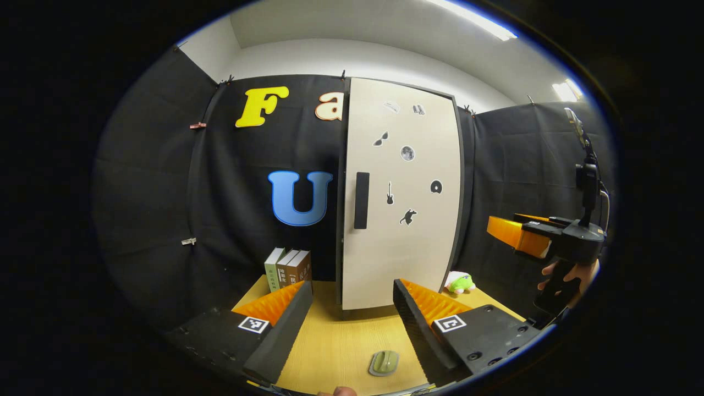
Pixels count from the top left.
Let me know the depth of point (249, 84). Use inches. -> 28.3 in
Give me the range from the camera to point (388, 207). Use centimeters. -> 43.5 cm
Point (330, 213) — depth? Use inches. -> 36.8 in
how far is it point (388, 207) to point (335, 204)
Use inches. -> 21.0 in
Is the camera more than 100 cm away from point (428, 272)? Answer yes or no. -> No
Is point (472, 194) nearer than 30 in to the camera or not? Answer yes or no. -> No
